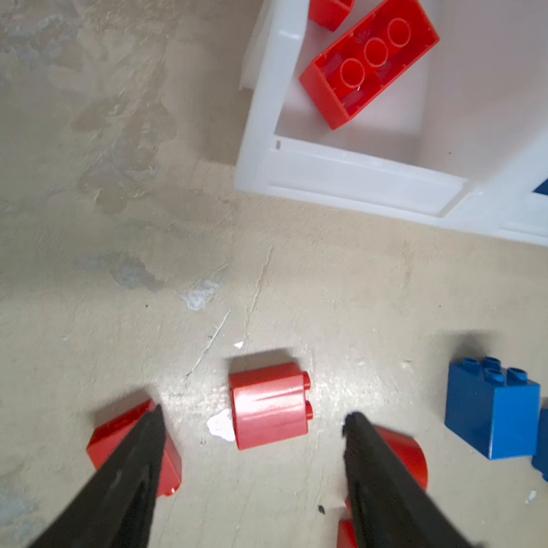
The forward offset of the long red plastic brick at (329, 13) from the gripper's fingertips along the approach axis is 13.2 cm.
The end effector points straight at the long red plastic brick at (329, 13) after shifting 3.9 cm to the right and 11.0 cm up.
To face the red lego at (375, 52) head-on, the hand should translate 6.2 cm to the right and 9.4 cm up.
The TCP must translate sideways to align with the blue square brick at (492, 399), by 13.0 cm to the right.
Projected onto the approach axis, the distance from the fingertips to the blue square brick at (492, 399) comes to 6.2 cm.
The red lego at (375, 52) lies ahead of the gripper tips, along the gripper axis, by 12.5 cm.
